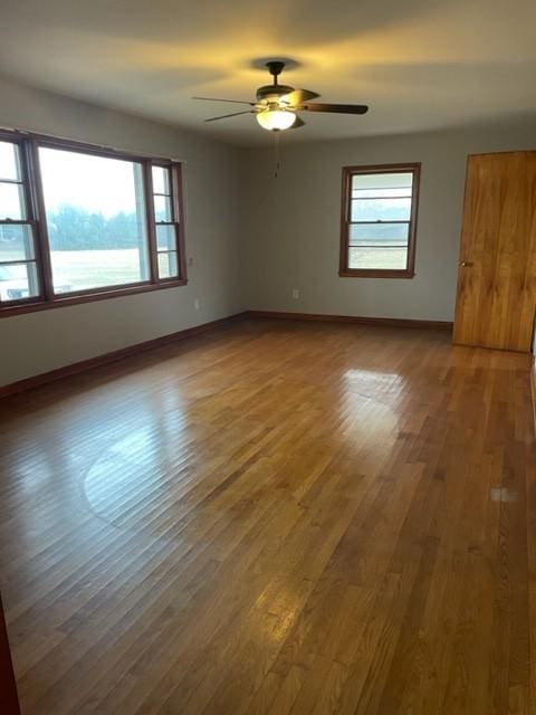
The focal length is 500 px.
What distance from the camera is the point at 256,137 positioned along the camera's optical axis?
6.65m

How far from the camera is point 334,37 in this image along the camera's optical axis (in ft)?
10.2

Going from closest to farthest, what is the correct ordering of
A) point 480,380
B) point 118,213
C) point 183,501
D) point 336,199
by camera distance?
point 183,501, point 480,380, point 118,213, point 336,199

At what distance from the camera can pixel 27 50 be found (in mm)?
3316

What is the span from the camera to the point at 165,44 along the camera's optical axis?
3.22 metres

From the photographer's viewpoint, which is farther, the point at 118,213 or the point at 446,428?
the point at 118,213

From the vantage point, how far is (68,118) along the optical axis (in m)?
4.56

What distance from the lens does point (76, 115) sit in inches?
182

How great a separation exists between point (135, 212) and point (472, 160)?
149 inches

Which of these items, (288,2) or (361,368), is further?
(361,368)

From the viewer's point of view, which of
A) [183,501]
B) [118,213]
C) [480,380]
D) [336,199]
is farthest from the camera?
[336,199]

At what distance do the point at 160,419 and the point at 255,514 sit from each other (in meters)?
1.48

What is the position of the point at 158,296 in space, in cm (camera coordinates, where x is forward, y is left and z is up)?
(602, 133, 73)

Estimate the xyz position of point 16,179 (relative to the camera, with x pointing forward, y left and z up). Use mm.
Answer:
(4285, 2161, 1529)

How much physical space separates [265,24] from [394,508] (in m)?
2.80

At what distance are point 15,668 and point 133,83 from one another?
4.07 m

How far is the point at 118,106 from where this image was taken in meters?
4.86

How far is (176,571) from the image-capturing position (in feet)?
6.81

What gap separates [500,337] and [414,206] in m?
2.21

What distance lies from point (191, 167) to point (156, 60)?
291 centimetres

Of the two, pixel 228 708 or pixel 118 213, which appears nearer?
pixel 228 708

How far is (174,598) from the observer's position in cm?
193

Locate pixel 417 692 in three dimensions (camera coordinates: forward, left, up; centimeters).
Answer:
(153, -46, -103)
